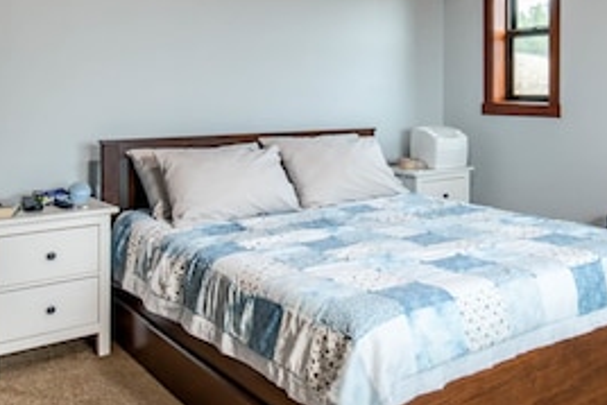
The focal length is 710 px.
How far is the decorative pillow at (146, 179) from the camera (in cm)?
351.1
